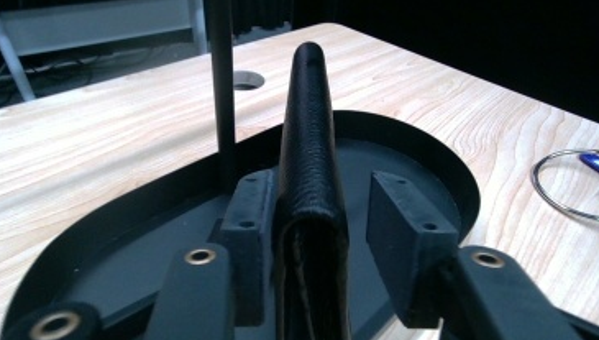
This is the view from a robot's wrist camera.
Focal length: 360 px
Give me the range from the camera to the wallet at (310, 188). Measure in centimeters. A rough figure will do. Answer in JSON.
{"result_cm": 9}
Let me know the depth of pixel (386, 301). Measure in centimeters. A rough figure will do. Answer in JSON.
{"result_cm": 21}
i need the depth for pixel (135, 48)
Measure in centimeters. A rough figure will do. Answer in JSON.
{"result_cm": 189}
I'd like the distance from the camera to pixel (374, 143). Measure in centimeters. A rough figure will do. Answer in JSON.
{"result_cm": 32}
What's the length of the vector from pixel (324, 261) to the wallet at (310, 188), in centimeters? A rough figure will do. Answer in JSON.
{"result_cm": 2}
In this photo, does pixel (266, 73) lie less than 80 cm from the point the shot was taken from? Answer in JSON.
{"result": true}
